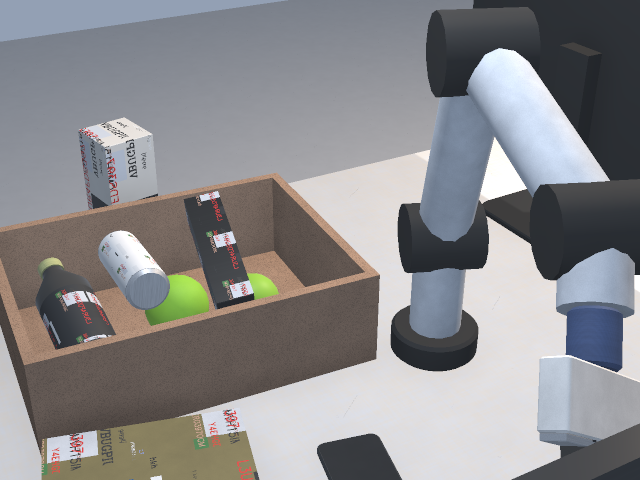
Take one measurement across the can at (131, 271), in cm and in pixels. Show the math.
Physical size ≈ 5.0 cm
Endpoints: (116, 283), (150, 256)
Size in the image = √((150 − 116)² + (283 − 256)²) = 43 px
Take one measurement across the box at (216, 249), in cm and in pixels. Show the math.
Physical size ≈ 4.7 cm
Endpoints: (199, 255), (236, 244)
Size in the image = √((236 − 199)² + (255 − 244)²) = 39 px
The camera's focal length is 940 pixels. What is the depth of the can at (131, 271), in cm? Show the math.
Distance from the camera = focal length × physical size / size in the image = 940 × 5.0 / 43 = 109.3 cm
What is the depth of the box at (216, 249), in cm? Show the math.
Distance from the camera = focal length × physical size / size in the image = 940 × 4.7 / 39 = 113.3 cm
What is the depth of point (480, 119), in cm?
90.6
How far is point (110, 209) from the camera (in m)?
1.212
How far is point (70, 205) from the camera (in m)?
3.491
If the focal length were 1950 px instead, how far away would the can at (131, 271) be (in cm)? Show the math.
Distance from the camera = focal length × physical size / size in the image = 1950 × 5.0 / 43 = 226.7 cm
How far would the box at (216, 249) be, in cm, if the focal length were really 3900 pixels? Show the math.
Distance from the camera = focal length × physical size / size in the image = 3900 × 4.7 / 39 = 470.0 cm
